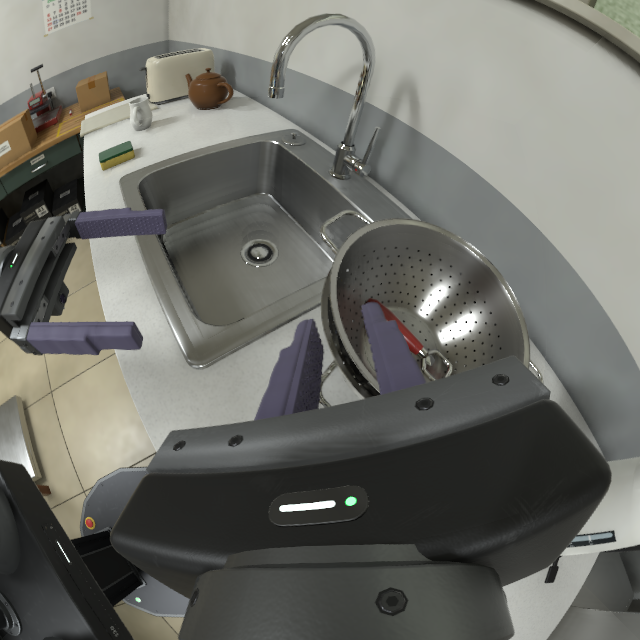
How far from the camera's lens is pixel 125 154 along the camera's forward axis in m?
0.53

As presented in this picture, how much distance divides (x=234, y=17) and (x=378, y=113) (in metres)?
0.83

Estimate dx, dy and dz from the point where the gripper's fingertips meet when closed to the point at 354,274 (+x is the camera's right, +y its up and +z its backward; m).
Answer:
(0.026, 0.058, -0.144)

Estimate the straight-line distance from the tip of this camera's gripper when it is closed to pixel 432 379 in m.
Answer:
0.19

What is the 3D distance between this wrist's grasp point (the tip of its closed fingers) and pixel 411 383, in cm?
9.8

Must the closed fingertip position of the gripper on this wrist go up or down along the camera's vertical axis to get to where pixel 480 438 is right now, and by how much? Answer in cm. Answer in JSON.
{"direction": "down", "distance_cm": 1.8}

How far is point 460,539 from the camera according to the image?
3.1 cm

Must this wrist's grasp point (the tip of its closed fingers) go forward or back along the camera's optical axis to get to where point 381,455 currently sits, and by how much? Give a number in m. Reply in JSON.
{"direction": "back", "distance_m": 0.132}

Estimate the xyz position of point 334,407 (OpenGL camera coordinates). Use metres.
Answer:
(0.004, -0.023, -0.074)

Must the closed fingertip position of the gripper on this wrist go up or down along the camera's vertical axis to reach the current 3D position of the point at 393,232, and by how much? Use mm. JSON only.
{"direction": "up", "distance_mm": 108}

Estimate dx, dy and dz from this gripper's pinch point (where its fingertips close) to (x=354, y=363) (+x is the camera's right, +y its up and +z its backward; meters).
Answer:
(0.015, -0.031, -0.053)

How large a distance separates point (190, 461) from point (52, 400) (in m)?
1.64

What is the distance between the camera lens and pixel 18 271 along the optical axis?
0.474 ft

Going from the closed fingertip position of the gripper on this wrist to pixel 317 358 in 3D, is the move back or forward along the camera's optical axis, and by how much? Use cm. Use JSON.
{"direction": "back", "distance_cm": 2.6}

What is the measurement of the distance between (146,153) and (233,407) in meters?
0.69

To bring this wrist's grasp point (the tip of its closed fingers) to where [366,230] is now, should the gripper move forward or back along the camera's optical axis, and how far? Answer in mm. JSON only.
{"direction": "forward", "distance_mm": 109}

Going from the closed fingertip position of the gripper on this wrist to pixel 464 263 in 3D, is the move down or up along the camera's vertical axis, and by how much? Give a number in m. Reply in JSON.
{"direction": "up", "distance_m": 0.078}

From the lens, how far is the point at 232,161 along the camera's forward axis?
649mm

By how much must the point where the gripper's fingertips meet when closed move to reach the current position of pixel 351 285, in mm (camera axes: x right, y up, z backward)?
(22, 45, -146)

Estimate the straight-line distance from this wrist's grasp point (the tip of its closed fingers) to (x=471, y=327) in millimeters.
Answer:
247
